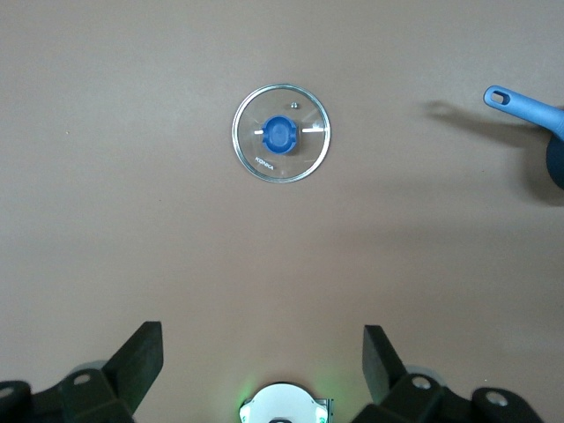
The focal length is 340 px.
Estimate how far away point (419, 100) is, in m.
0.59
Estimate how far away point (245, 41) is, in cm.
57.6
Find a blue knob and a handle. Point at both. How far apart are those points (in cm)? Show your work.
Blue knob: pixel (278, 129), depth: about 55.1 cm
Handle: pixel (502, 99), depth: about 53.0 cm
Gap in the image plane: about 35.3 cm
Depth gap = 55.1 - 53.0 = 2.1 cm
Total distance = sqrt(gap in the image plane^2 + depth gap^2) = sqrt(35.3^2 + 2.1^2) = 35.4 cm
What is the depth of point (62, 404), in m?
0.10
